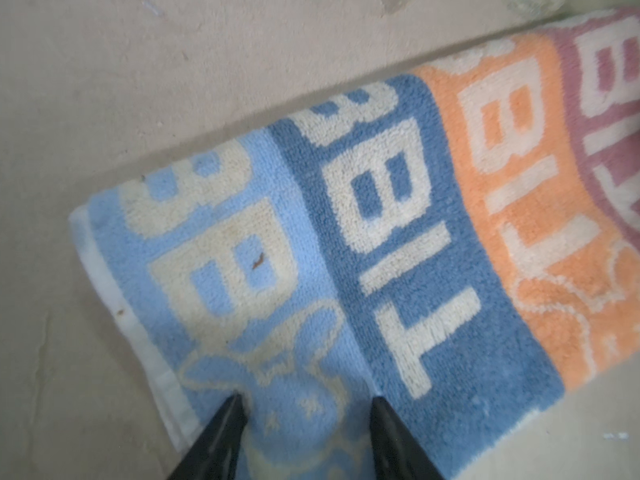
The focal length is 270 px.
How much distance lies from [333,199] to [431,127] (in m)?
0.047

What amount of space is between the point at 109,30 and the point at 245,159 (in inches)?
3.31

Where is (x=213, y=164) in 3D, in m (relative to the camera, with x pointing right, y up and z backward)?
(-0.036, 0.024, -0.088)

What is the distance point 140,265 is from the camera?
0.083 m

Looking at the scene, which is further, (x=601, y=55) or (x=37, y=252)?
(x=601, y=55)

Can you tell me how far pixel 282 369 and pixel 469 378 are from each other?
0.071 m

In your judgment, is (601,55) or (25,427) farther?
(601,55)

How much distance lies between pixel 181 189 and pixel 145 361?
54 millimetres

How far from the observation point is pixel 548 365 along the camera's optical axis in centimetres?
10.7

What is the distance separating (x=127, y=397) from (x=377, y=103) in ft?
0.451

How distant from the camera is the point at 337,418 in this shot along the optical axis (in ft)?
0.321

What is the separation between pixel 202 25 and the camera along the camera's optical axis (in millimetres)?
111

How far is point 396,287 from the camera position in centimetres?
10.4

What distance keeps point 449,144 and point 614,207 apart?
0.087 m

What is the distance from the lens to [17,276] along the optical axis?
0.092 m

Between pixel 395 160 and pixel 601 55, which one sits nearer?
pixel 395 160

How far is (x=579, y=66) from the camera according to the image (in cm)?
11.8

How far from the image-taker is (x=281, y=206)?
91 millimetres

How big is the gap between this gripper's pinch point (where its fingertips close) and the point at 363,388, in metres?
0.022

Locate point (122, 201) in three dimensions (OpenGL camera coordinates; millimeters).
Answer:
(-63, 12, -82)

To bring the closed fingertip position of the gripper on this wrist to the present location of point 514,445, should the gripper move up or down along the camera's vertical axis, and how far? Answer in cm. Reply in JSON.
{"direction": "down", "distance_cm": 4.0}

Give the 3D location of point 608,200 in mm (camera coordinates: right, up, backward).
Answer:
(129, 17, -126)

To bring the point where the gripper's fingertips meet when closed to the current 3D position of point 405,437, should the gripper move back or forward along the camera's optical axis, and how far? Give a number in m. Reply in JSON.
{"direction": "back", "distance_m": 0.018}

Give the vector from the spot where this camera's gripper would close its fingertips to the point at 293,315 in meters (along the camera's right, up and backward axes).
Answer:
(-0.004, 0.023, -0.002)

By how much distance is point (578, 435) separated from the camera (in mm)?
139
